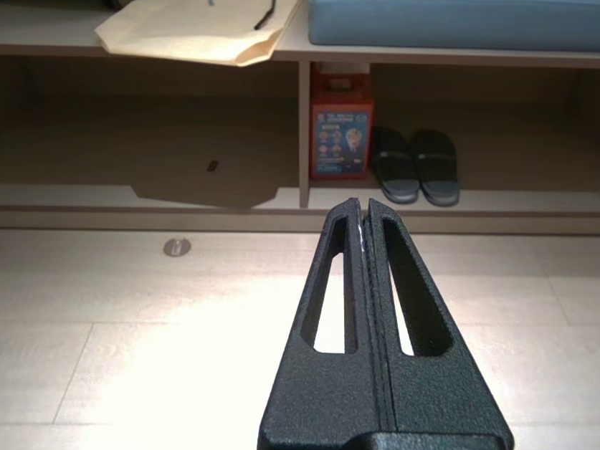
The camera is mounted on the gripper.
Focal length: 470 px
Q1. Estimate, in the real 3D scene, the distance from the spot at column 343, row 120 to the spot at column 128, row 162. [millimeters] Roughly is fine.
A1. Around 534 mm.

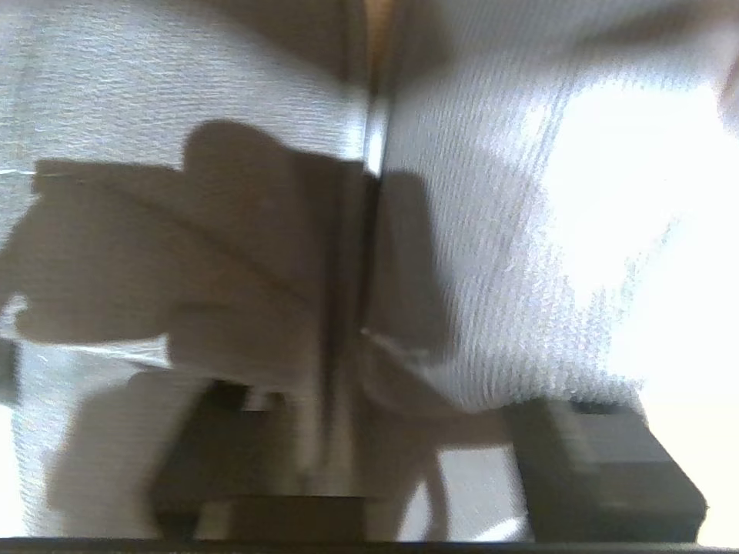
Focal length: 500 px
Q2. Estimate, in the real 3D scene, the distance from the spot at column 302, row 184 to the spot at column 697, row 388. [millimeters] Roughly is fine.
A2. Around 143 mm.

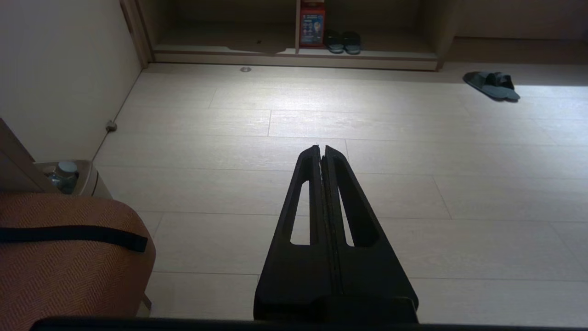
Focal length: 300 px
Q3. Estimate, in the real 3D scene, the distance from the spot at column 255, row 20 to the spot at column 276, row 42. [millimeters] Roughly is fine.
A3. Around 371 mm.

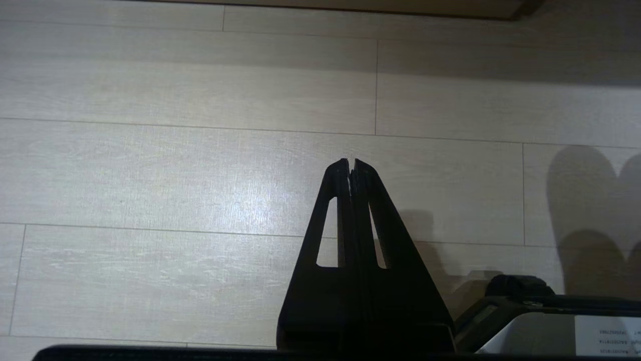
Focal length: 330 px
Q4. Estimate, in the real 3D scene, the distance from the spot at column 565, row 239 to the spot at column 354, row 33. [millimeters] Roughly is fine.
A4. Around 564 mm.

